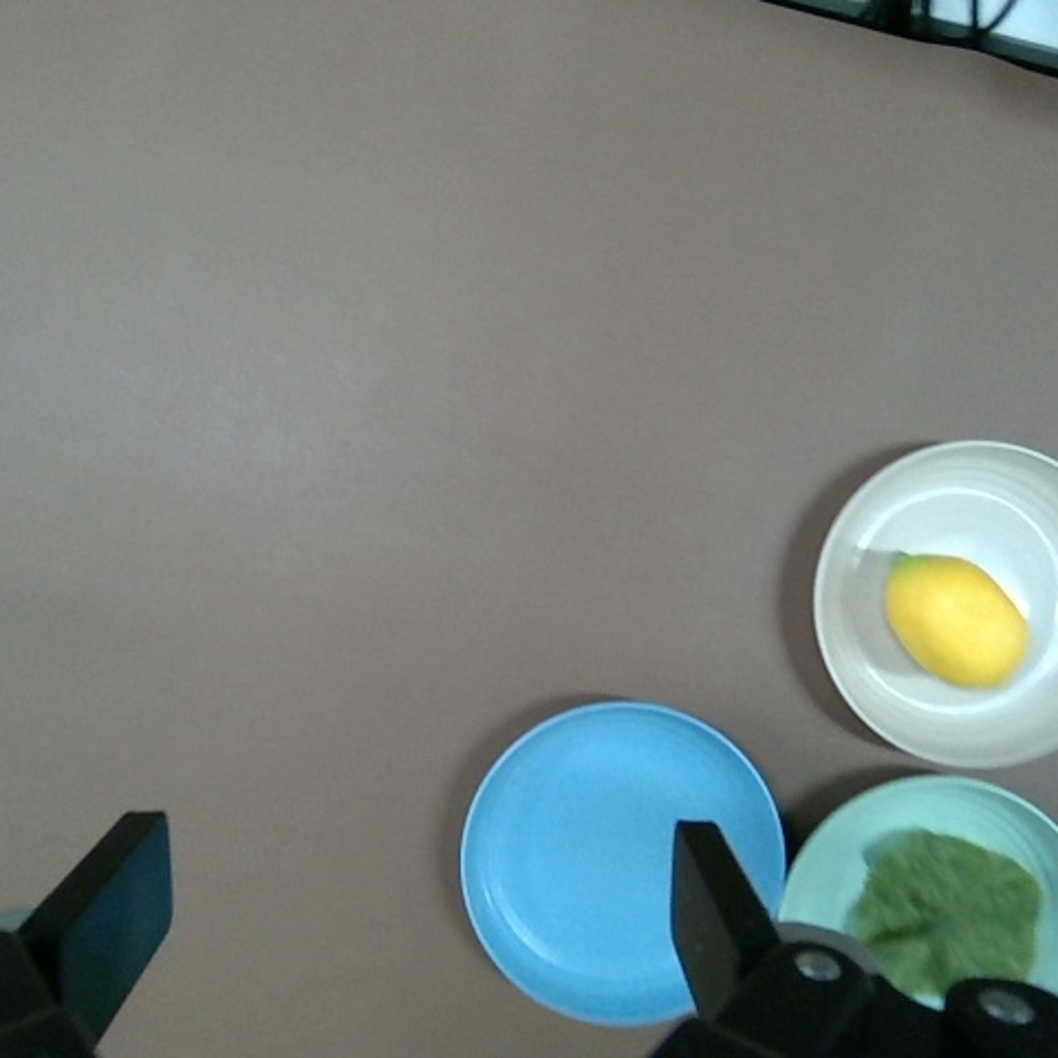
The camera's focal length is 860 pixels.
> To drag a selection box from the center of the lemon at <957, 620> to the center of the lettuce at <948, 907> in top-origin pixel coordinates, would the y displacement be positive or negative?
Positive
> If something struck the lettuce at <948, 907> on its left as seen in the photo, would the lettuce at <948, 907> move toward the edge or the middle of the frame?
The edge
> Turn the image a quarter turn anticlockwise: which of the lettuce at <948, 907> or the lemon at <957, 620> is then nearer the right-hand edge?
The lettuce
